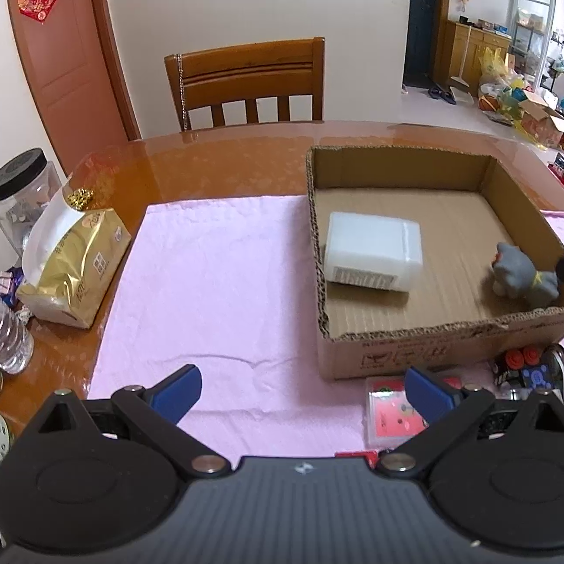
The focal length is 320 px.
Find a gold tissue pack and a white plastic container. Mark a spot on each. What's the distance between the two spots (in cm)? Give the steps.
Gold tissue pack: pixel (73, 265), depth ≈ 27.1 cm
White plastic container: pixel (372, 252), depth ≈ 26.2 cm
Difference in the image plane ≈ 29.3 cm
Depth difference = 27.1 − 26.2 = 0.9 cm
Distance = √(difference in the image plane² + depth difference²) = √(29.3² + 0.9²) = 29.3 cm
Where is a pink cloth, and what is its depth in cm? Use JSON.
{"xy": [221, 282], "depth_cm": 32.1}
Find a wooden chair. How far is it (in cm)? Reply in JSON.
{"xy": [247, 83], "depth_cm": 65.8}
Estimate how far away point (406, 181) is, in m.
0.386
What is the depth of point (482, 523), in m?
0.038
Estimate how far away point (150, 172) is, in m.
0.462
